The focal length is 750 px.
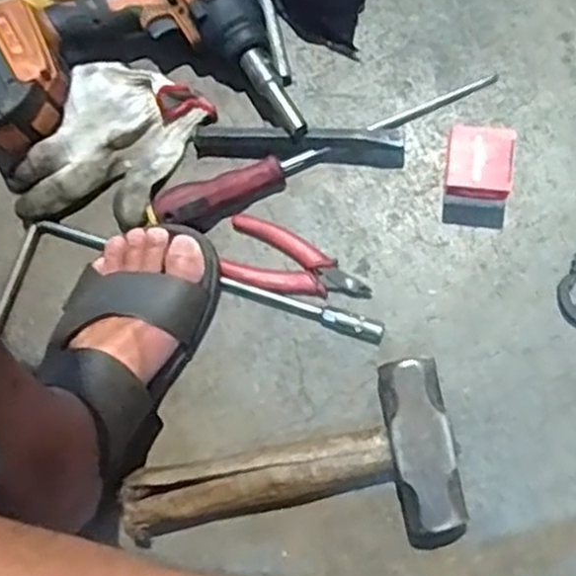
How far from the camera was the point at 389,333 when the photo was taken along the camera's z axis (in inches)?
23.63

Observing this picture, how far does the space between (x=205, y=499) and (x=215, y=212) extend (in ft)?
0.737

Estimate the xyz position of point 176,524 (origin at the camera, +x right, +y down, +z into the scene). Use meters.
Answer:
(-0.082, 0.177, 0.584)

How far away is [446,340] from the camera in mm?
594

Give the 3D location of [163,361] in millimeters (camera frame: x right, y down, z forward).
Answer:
(-92, 55, 582)

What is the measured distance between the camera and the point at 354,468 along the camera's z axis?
1.834 feet

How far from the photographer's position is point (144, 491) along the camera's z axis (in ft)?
1.917

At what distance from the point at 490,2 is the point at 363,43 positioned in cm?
12.0

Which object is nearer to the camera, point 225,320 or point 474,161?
point 474,161

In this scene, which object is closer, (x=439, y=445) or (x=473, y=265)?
(x=439, y=445)

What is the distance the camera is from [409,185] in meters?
0.626

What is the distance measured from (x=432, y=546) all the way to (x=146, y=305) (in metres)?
0.285

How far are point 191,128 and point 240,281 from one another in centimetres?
14.2

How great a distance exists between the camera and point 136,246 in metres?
0.605

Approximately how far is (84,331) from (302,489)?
199mm

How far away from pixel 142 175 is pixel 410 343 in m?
0.266

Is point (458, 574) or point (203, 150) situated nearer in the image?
point (458, 574)

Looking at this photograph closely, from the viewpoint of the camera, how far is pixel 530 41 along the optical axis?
24.80 inches

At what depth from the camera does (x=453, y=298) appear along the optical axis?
0.600m

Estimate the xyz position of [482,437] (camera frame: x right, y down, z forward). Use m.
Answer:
(0.152, 0.117, 0.580)

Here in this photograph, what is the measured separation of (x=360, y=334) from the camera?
602mm
